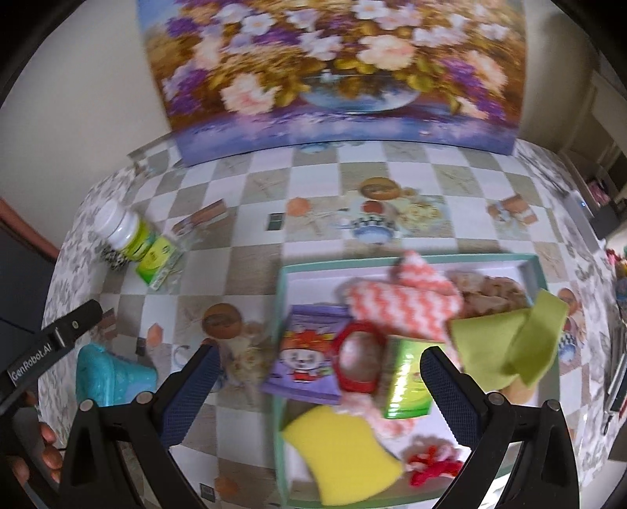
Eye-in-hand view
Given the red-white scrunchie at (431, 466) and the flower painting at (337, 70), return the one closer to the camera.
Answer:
the red-white scrunchie
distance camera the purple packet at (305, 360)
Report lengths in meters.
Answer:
0.172 m
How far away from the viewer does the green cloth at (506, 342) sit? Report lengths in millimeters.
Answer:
148 mm
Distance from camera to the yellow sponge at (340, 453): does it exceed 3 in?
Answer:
yes
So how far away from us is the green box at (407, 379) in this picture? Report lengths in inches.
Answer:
6.2 in
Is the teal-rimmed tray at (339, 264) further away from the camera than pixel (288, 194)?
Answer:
no
